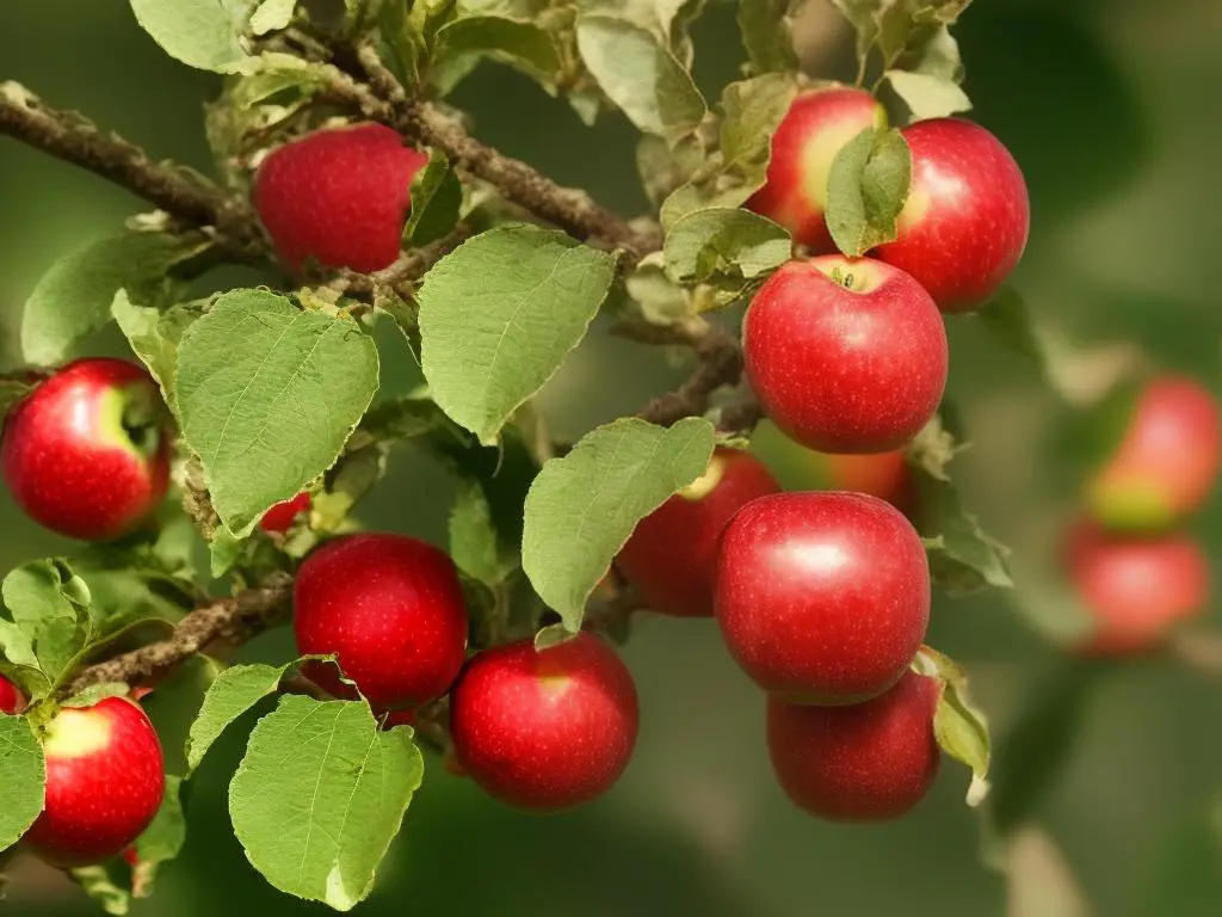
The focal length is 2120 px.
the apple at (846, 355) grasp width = 7 centimeters
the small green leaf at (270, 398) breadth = 7 centimeters
